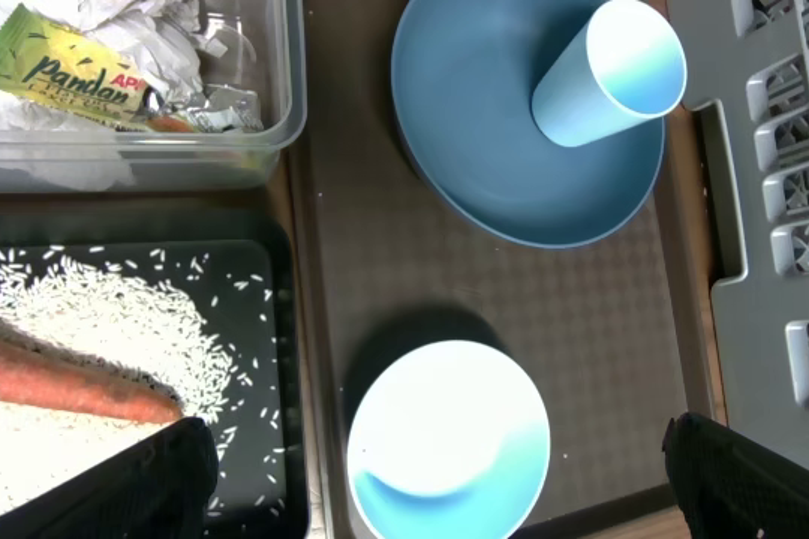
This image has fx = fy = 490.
Nudging the light blue cup at <580, 99> sideways with fingers on its left side in the camera's view: away from the gripper or toward the gripper? Answer: Away from the gripper
As a diptych made by cutting this image in two, which panel shows the part of the blue plate at <550, 195>, right or left? Answer: Right
